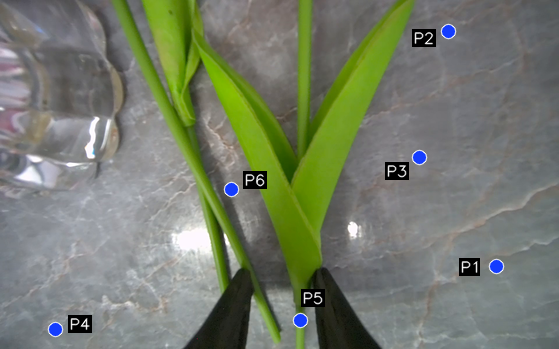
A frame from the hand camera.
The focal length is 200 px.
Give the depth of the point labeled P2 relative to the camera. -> Approx. 7.1 centimeters.
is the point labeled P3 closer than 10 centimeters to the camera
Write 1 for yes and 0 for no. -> 1
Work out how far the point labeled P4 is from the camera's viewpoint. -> Approx. 11.7 centimeters.
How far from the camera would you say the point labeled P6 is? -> Approx. 8.9 centimeters.
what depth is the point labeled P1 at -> Approx. 9.0 centimeters.
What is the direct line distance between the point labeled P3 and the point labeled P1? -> Approx. 6.3 centimeters.
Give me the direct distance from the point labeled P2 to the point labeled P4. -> Approx. 24.2 centimeters.
